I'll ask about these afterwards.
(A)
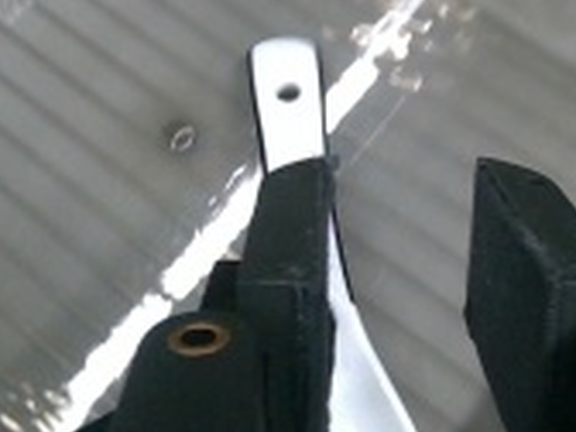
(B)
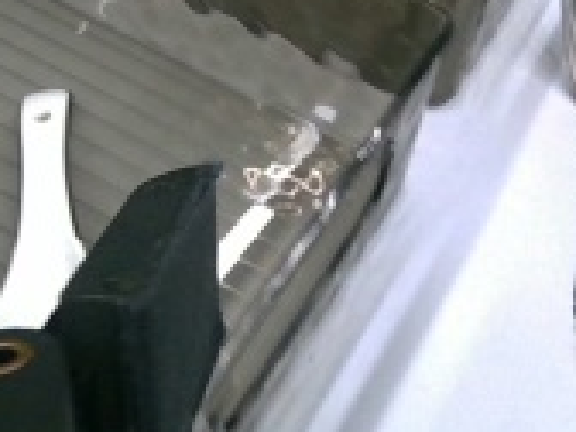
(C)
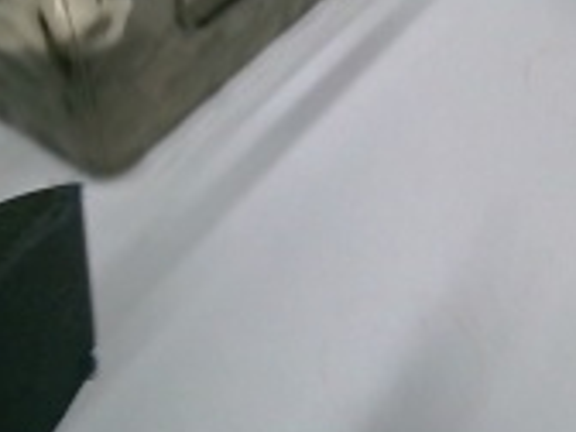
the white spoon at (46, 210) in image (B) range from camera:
23.7 cm
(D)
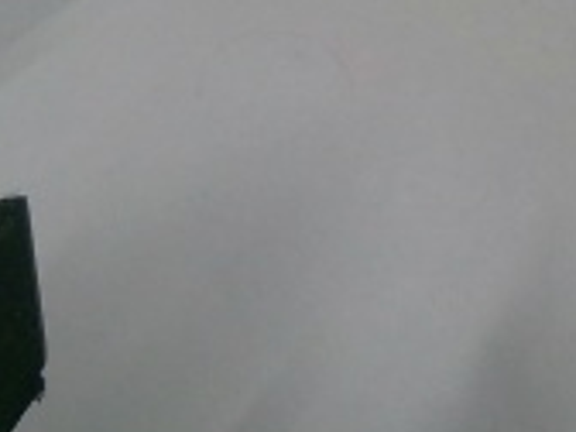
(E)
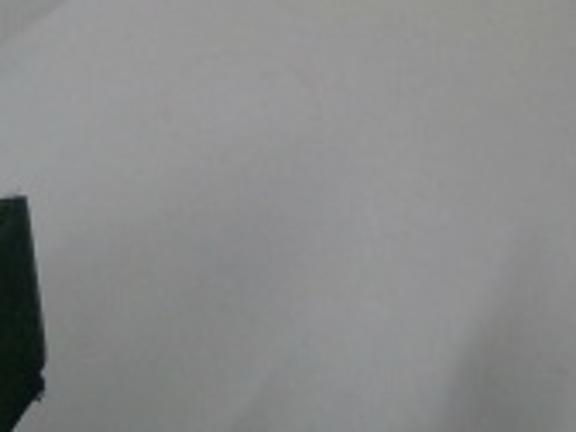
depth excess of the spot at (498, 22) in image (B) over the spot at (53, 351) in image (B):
22.3 cm
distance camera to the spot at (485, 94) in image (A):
18.2 cm
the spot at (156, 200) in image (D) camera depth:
16.9 cm
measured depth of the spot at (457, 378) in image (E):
15.2 cm
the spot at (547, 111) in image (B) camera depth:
27.7 cm
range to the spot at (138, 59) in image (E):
19.7 cm
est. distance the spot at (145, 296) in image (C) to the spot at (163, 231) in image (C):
2.0 cm
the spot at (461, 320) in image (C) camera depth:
18.9 cm
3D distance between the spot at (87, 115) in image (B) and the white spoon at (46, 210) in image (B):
4.6 cm
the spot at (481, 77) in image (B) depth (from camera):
28.5 cm
